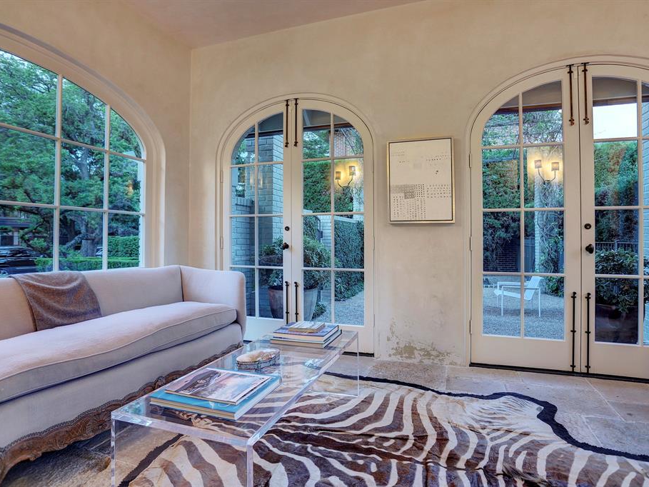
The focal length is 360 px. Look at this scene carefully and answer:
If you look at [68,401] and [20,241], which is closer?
[68,401]

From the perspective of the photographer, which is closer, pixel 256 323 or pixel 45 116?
pixel 45 116

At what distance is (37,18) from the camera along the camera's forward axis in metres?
2.50

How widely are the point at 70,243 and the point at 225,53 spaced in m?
2.26

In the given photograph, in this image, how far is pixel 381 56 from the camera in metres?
3.04

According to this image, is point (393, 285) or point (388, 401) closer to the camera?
point (388, 401)

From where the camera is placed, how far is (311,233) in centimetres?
330

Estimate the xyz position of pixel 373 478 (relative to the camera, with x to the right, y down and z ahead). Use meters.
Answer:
(0.20, 0.95, 1.44)

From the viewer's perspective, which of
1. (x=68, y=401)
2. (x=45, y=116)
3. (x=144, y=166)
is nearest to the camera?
(x=68, y=401)

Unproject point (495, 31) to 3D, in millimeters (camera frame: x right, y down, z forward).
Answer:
(1339, -1656, 2740)

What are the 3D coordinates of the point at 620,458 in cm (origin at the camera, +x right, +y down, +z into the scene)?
(132, 96, 154)

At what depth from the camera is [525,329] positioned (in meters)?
2.69

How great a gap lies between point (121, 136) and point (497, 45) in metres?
3.18

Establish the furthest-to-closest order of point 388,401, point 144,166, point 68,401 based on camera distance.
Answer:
1. point 144,166
2. point 388,401
3. point 68,401

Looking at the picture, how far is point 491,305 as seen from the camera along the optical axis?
276 centimetres

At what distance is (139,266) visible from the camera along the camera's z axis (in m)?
3.41

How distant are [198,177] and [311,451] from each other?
2905 millimetres

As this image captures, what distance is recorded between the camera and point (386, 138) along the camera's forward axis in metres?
3.01

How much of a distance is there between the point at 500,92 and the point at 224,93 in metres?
2.55

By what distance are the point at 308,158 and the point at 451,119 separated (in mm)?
1286

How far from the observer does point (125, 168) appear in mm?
3211

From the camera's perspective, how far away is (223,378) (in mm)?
1440

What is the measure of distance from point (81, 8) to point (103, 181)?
4.18 feet
